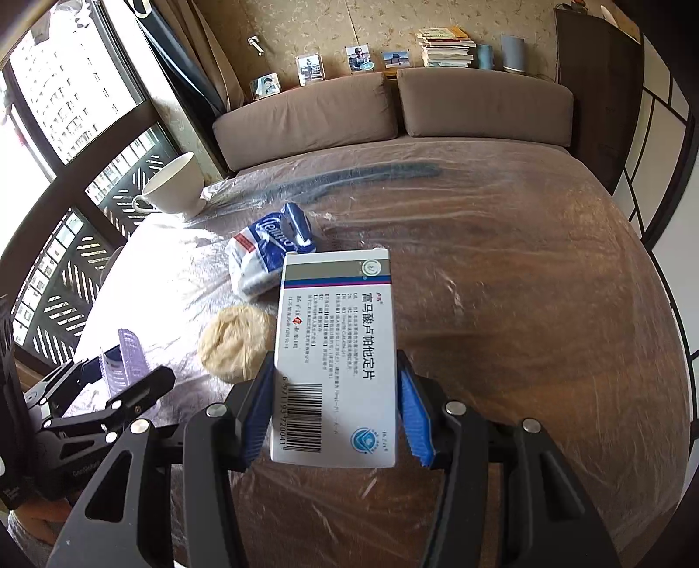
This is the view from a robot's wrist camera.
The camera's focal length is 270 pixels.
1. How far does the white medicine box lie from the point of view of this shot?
Around 10.4 centimetres.
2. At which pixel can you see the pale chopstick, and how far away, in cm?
I can't find the pale chopstick in this picture.
